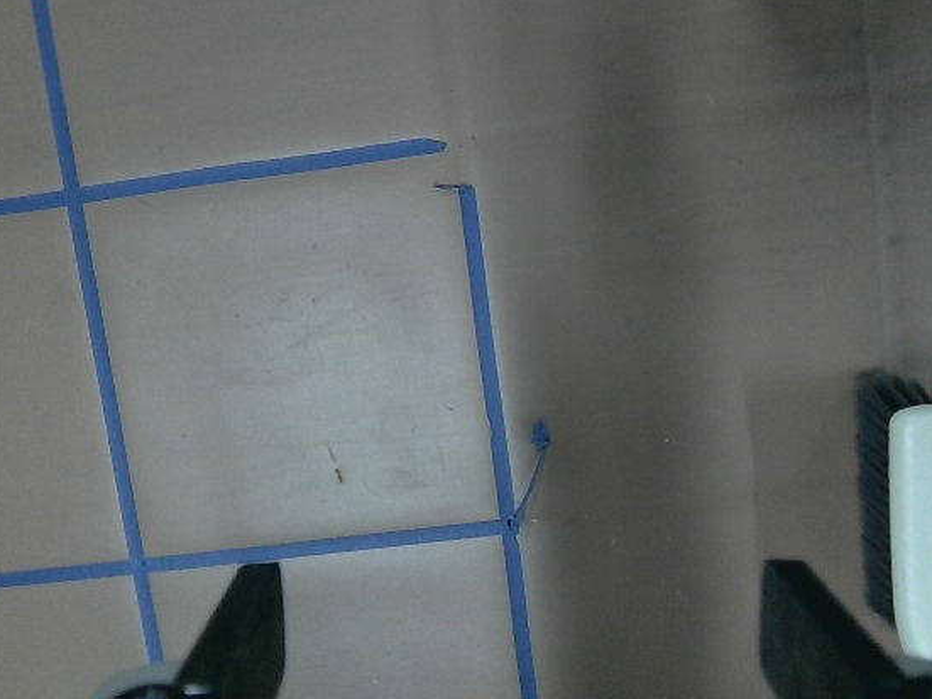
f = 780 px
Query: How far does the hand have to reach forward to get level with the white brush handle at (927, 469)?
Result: 25.5 centimetres
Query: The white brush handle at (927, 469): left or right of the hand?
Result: right
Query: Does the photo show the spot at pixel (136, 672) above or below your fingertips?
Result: below
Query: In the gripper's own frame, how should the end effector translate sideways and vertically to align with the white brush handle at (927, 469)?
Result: 23.1 centimetres right, 6.4 centimetres down
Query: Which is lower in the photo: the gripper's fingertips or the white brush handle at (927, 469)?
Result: the gripper's fingertips
